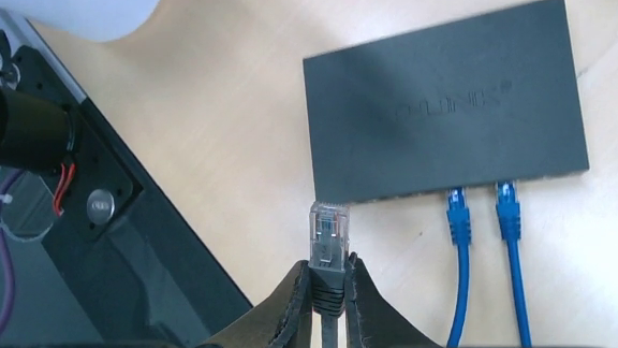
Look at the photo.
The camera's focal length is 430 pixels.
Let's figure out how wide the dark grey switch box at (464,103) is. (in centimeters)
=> ~9.6 centimeters.
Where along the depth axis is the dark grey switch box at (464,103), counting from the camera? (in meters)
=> ~0.243 meters.
